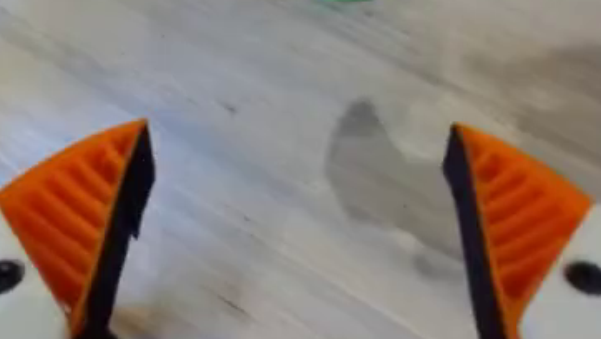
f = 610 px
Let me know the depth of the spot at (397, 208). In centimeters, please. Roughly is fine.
39

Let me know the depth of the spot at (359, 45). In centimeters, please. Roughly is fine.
38

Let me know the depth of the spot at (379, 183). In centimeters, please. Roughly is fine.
39

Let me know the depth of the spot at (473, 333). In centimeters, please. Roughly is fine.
38

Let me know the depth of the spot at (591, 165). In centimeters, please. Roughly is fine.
35

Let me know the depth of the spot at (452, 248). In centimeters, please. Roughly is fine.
38

